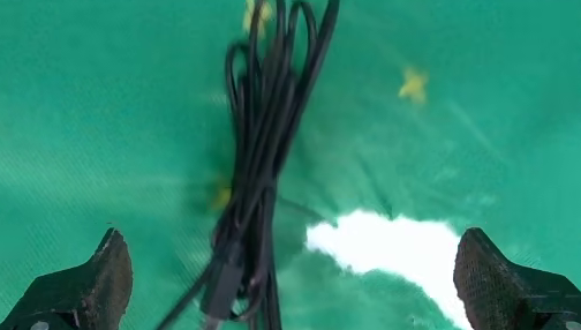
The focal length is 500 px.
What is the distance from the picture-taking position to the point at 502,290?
12.3 centimetres

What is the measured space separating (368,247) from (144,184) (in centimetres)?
8.8

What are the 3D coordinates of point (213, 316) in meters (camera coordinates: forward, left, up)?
(0.172, 0.027, -0.054)

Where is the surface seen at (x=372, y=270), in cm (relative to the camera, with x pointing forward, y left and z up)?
(19.6, -3.2, -4.1)

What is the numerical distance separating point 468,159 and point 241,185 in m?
0.097

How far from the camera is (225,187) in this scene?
0.184m

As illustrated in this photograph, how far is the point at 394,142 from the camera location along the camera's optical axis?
0.672 ft

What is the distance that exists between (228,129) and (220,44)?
0.032 m

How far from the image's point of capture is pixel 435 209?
207 millimetres

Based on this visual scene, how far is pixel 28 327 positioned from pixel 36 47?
0.113m

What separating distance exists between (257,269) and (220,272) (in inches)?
0.53

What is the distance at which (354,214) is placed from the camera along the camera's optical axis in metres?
0.197

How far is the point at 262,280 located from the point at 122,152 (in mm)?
67

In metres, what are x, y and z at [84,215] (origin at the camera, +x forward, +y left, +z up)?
(0.170, 0.072, -0.017)

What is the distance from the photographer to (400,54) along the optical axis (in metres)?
0.210

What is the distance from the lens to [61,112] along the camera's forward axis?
172 mm

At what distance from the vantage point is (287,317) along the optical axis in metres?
0.185

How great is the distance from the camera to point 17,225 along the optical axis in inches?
6.43
